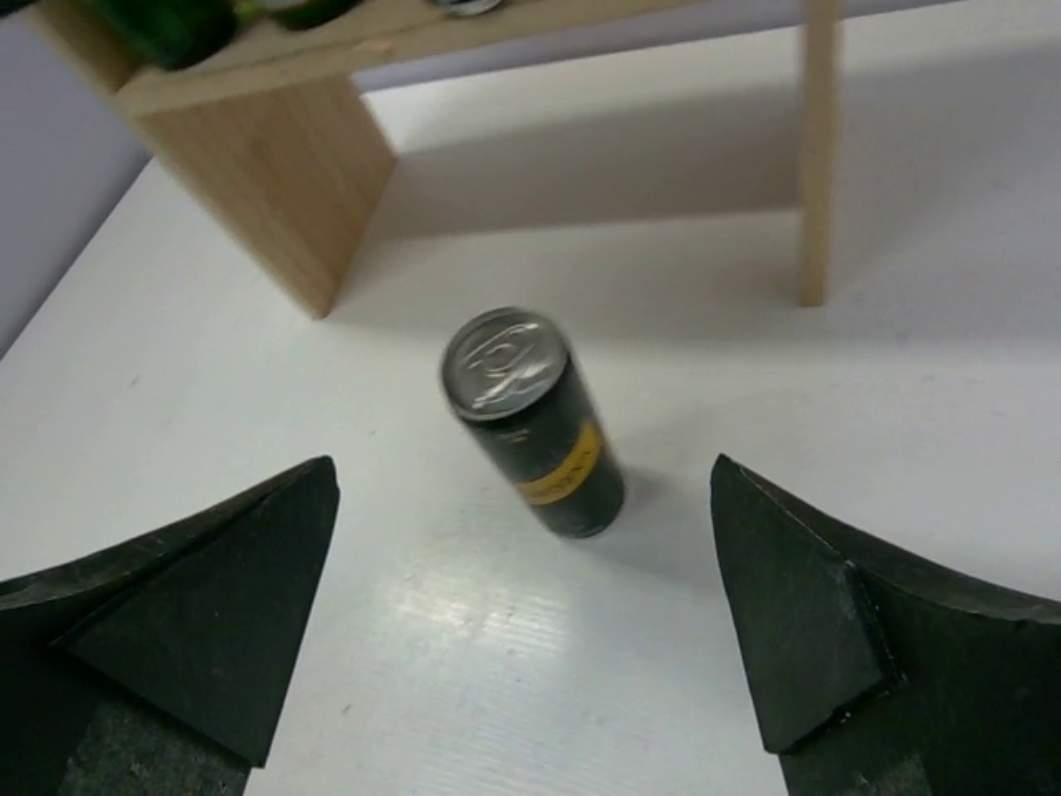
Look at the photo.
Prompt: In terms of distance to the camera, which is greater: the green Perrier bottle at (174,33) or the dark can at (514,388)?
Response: The green Perrier bottle lies farther out.

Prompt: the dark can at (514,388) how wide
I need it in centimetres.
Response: Around 5.1cm, I'd say.

